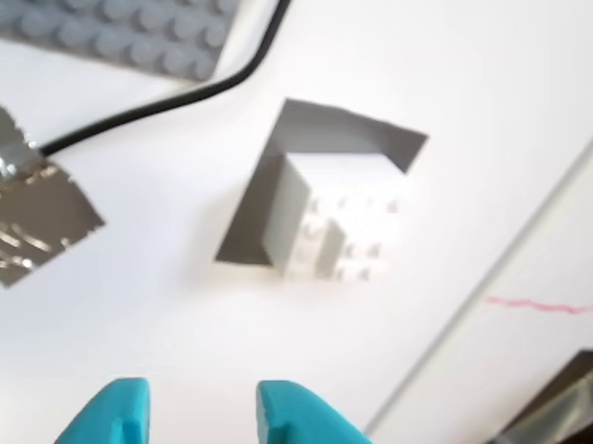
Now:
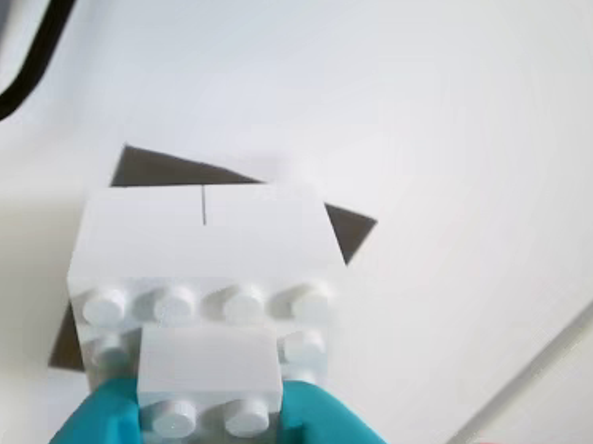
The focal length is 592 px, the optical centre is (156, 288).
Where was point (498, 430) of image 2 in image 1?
[501, 287]
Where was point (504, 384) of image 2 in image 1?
[506, 249]
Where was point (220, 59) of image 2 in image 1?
[349, 36]
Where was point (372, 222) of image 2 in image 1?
[426, 136]
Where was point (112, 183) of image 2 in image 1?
[274, 123]
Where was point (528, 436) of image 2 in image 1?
[521, 290]
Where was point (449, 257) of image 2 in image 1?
[475, 157]
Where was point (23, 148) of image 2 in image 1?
[225, 104]
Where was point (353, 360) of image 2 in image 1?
[410, 240]
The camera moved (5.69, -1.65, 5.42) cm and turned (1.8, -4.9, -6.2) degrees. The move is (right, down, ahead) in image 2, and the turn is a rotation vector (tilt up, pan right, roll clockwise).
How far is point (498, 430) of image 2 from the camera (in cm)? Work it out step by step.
In image 1: (501, 287)
Lens distortion: too large to triangulate
Depth by eye ~ 16.3 cm
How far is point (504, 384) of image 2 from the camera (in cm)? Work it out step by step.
In image 1: (506, 249)
Lens distortion: too large to triangulate
Depth by eye ~ 15.0 cm
